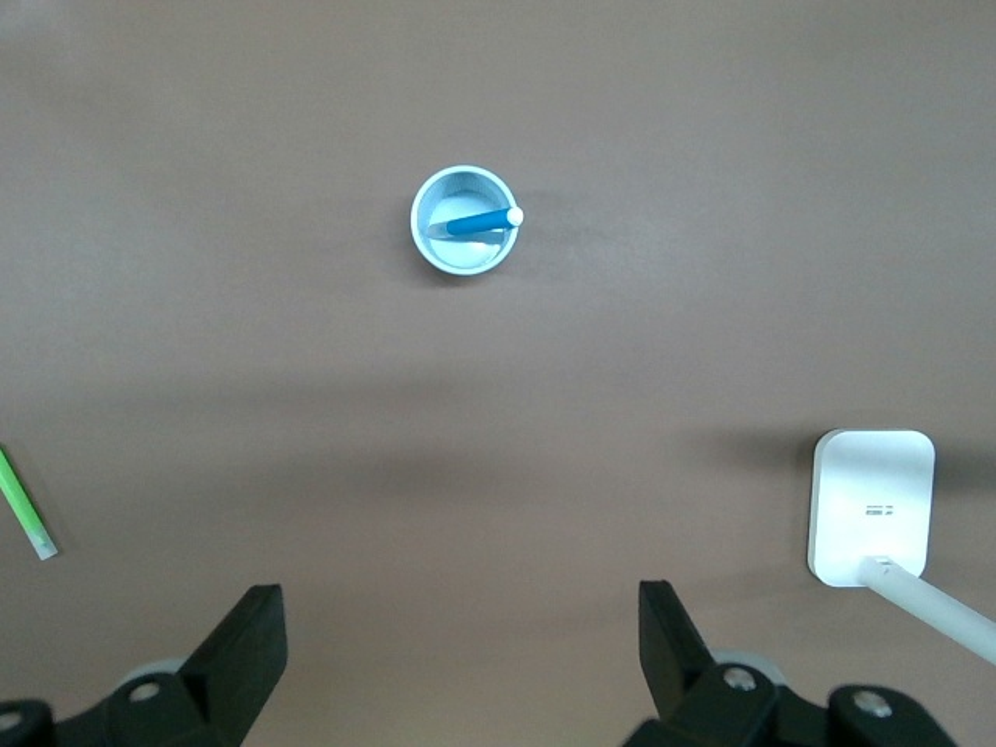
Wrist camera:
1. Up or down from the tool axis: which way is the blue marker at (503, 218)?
up
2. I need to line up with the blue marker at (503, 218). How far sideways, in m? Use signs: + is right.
0.015
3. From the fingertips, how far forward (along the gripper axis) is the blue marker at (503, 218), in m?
0.349
